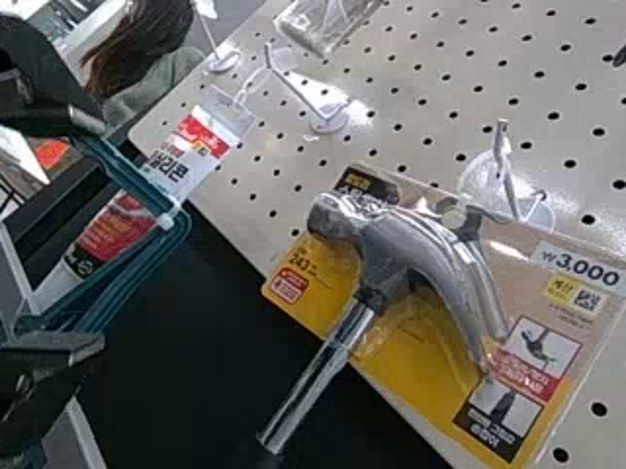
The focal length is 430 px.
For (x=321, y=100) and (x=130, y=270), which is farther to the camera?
(x=321, y=100)

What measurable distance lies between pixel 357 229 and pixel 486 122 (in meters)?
0.17

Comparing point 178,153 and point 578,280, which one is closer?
point 578,280

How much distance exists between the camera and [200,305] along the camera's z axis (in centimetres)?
32.8

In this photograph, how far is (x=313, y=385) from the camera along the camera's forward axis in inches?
6.96

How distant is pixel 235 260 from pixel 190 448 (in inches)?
5.43

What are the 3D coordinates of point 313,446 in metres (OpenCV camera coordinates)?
(0.000, 0.125, 0.251)

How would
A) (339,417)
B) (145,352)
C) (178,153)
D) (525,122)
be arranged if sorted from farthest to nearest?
(145,352) > (525,122) > (178,153) > (339,417)

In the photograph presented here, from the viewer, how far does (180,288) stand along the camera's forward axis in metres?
0.34

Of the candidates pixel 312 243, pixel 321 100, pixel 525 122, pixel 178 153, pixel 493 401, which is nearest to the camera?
pixel 493 401

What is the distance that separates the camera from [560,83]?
30.6cm

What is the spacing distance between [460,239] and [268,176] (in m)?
0.20

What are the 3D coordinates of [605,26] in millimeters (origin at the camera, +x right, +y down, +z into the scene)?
(209, -150, 316)

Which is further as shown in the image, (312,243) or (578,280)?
(312,243)

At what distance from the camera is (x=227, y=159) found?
38.6 cm

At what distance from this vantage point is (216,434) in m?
0.27

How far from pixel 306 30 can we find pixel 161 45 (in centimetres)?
131.9

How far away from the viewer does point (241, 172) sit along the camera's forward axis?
372 mm

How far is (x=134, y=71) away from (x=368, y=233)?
1445 mm

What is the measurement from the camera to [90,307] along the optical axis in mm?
235

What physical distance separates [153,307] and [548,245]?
0.29 metres

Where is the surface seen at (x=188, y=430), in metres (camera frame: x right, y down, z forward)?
(-0.084, 0.133, 0.281)

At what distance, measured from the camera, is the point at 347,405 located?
0.26 metres
